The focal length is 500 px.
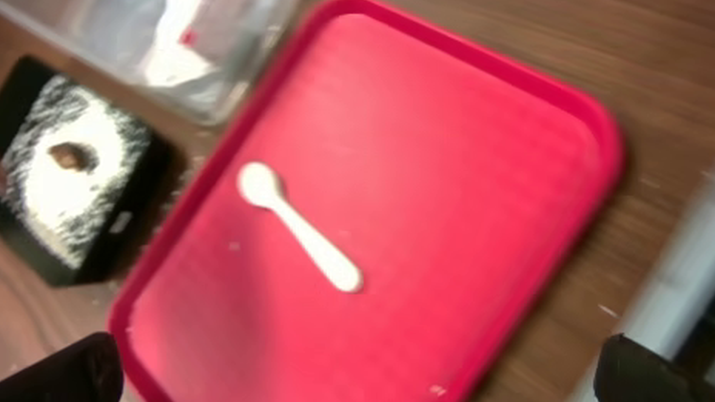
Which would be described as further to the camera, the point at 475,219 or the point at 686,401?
the point at 475,219

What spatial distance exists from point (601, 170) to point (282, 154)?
263mm

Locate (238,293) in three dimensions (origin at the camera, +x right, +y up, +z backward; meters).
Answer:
(-0.104, -0.080, -0.440)

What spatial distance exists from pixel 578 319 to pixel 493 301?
2.20 inches

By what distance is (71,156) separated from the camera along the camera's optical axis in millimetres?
534

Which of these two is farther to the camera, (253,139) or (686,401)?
(253,139)

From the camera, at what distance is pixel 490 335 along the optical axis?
0.348 meters

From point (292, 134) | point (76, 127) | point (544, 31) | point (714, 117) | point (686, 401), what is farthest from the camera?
point (76, 127)

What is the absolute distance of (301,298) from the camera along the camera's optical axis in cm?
41.5

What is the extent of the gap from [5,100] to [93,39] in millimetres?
131

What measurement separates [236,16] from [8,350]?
1.410 ft

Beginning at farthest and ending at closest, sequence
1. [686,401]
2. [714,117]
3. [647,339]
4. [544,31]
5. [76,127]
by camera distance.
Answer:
[76,127], [544,31], [714,117], [647,339], [686,401]

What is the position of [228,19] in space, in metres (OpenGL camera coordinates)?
(-0.118, 0.167, -0.451)

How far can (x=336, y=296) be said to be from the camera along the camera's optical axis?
40.3 centimetres

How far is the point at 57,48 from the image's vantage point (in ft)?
2.069

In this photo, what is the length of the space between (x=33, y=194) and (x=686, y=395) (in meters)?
0.659

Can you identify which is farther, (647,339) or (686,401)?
(647,339)

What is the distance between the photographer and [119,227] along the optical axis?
489mm

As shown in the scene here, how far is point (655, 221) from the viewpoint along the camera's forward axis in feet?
1.085

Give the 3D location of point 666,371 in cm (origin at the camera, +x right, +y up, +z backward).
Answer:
(4.7, -2.6, -7.7)

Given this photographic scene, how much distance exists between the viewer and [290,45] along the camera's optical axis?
1.521 feet

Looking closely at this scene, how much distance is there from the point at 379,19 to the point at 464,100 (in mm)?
116

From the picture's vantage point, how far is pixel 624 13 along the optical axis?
367mm
